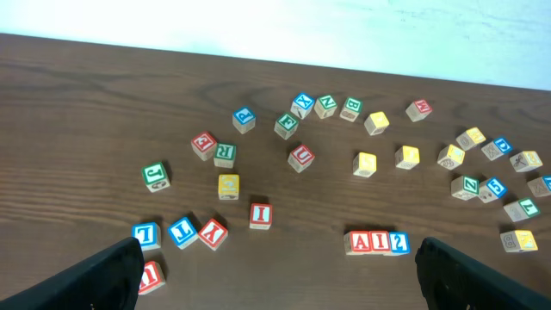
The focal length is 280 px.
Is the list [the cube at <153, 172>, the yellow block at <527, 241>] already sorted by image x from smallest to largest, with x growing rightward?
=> yes
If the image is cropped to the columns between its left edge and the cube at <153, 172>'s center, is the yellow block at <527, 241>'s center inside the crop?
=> no
